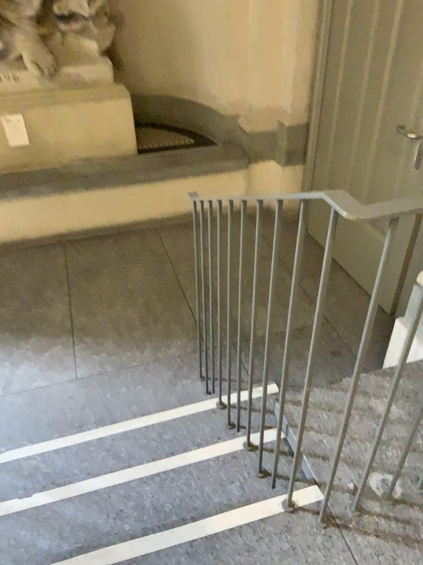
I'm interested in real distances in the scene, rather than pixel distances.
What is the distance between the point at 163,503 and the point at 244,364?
32.7 inches

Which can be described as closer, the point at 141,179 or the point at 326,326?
the point at 326,326

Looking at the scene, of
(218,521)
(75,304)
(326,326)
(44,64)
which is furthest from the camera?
(44,64)

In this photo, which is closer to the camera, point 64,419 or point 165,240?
point 64,419

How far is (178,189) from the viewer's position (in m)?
3.69

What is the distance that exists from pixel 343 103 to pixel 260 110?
2.72ft

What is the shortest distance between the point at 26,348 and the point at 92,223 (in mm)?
1251

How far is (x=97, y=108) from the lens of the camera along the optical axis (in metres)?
3.32

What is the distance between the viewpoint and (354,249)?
307 centimetres

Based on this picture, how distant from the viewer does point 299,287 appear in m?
3.02

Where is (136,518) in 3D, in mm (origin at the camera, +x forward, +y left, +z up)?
(1517, 245, -767)

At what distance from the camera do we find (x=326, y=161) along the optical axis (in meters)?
3.12

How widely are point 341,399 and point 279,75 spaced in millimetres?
2428

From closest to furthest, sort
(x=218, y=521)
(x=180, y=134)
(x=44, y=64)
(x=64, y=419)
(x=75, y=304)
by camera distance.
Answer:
(x=218, y=521) < (x=64, y=419) < (x=75, y=304) < (x=44, y=64) < (x=180, y=134)

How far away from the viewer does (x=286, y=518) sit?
1360 mm

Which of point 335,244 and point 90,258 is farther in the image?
point 90,258

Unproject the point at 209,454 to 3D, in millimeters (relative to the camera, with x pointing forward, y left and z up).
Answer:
(1694, 11, -626)

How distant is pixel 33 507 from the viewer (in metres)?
1.56

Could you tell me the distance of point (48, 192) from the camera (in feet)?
10.6

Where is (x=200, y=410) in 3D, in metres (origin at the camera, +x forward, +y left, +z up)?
(2.09, 0.05, -0.58)

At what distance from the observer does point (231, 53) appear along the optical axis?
3422 millimetres

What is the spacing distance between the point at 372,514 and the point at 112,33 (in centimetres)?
338

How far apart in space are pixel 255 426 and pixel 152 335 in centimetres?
98
